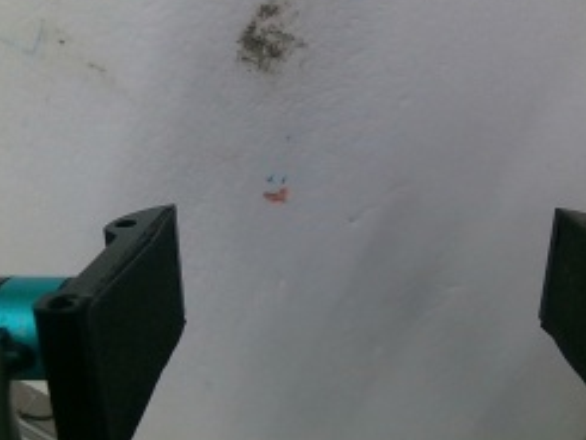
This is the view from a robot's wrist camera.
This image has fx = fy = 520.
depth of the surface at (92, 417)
About 0.072 metres.
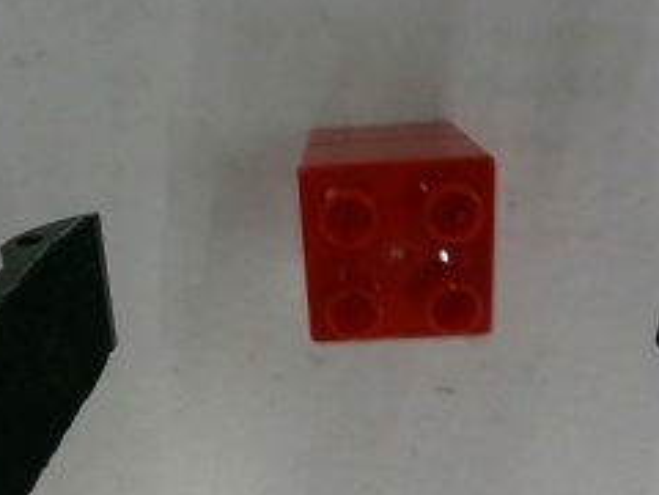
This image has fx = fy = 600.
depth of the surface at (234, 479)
About 0.157 metres.
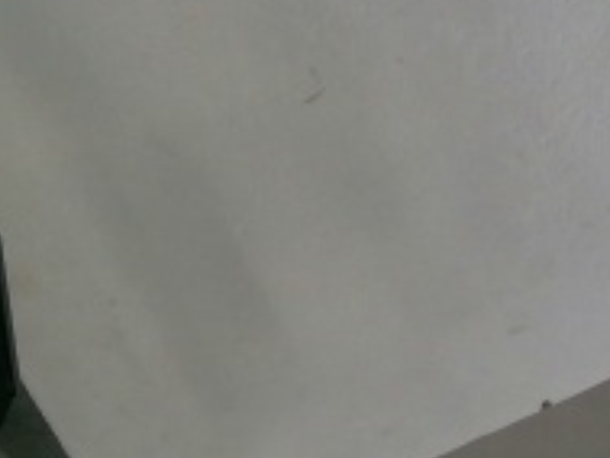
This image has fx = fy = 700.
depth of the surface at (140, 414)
About 0.181 metres.
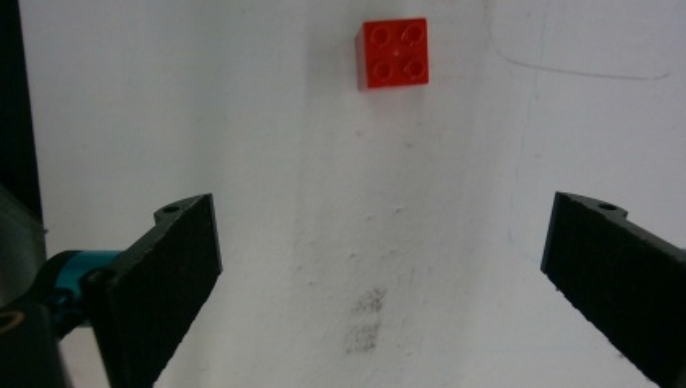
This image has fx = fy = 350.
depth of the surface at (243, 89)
About 0.204 metres.
